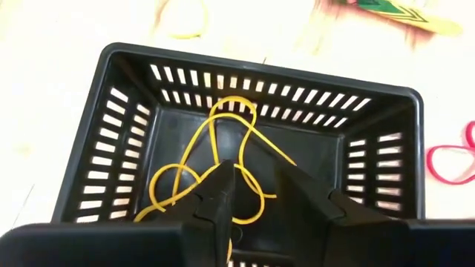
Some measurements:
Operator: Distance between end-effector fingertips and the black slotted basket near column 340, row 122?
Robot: 0.071 m
